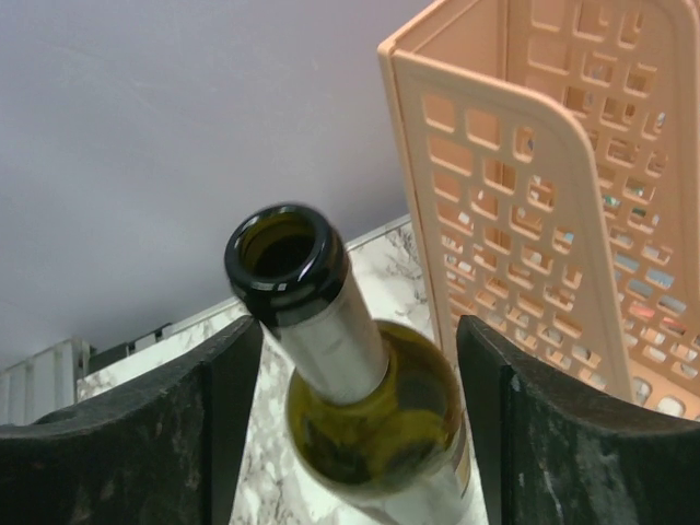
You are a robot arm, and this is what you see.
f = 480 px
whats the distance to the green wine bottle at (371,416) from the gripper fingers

34 millimetres

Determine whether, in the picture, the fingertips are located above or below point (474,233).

below

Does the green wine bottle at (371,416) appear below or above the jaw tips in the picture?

below

